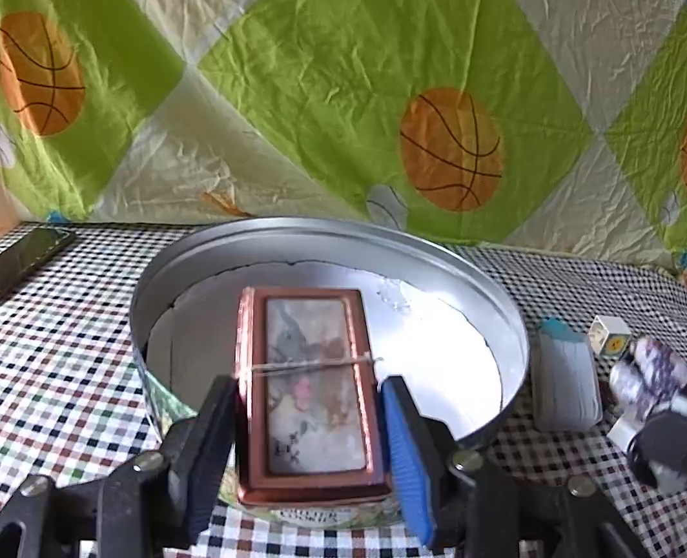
Compute the depth of the spot at pixel (71, 139) in camera coordinates. In centimeters, please. Answer in JSON. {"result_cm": 36.1}
Tell which is farther away: the spot at pixel (128, 215) or the flat copper-rimmed tin near (309, 387). Answer in JSON. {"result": "spot at pixel (128, 215)"}
Guess how far the spot at pixel (596, 477) is from the lens. In centimeters, please. Answer in JSON. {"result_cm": 21.0}
what is the distance from camera to the spot at pixel (398, 141) minus the distance to the spot at pixel (588, 404)
In centimeters, please. Answer in JSON. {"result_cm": 19.9}
What's the as-the-crow-flies distance from the spot at pixel (596, 477) to the spot at pixel (290, 336)? In centimeters, please. Answer in JSON. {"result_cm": 24.8}
Can you tell how far the spot at pixel (257, 474) is from the camera? In centimeters, please. Answer in JSON. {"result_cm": 9.3}
So how far is the flat copper-rimmed tin near (309, 387) from the spot at pixel (398, 141)? In centimeters, please. Answer in JSON. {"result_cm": 39.2}
